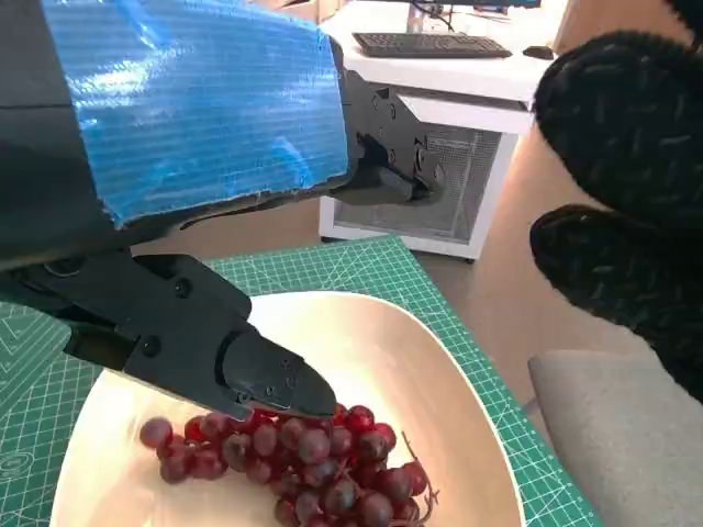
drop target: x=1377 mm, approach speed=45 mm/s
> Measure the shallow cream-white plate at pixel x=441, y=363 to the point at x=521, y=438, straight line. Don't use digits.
Eight centimetres
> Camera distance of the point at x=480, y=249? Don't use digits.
One hundred seventy-two centimetres
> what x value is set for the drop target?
1377 mm
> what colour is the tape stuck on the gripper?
The tape is blue.
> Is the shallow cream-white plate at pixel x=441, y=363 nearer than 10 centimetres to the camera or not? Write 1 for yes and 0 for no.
0
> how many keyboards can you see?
just one
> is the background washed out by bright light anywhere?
Yes, the white desk area at the top looks overexposed.
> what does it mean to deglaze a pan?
loosening browned bits with liquid
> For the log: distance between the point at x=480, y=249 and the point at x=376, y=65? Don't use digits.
Ninety centimetres
